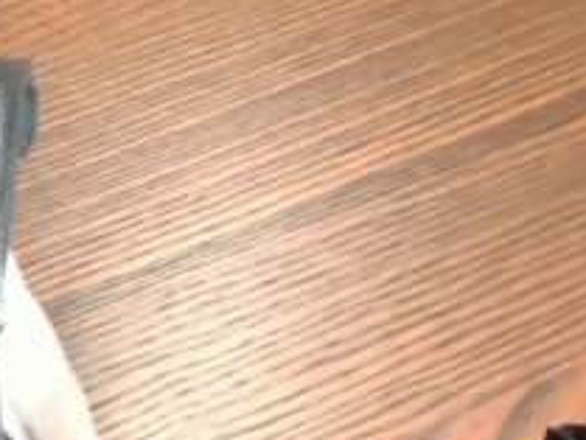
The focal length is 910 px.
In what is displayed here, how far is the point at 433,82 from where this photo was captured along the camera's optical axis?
37.1 centimetres

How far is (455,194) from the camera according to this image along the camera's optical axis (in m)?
0.36

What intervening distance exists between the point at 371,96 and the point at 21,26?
13.7 cm

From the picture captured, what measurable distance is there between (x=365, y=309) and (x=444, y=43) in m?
0.11

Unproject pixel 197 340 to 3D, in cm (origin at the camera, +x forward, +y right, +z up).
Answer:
(32.4, -3.4, -4.2)

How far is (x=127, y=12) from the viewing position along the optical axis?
33.9 cm

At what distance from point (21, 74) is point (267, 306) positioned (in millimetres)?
129

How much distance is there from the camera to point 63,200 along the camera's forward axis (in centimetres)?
31.8

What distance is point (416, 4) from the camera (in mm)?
376

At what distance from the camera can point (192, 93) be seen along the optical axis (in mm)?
341

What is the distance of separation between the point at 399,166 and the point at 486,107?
0.148ft

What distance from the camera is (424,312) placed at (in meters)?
0.35

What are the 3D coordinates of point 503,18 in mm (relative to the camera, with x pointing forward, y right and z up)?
(387, 83, 82)

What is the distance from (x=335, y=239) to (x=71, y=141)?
0.338 ft

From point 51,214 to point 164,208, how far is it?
41 mm

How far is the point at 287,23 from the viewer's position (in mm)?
358

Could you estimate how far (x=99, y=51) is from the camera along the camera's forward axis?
333 millimetres

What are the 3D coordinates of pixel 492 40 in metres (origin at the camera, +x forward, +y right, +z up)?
(0.383, 0.078, 0.072)
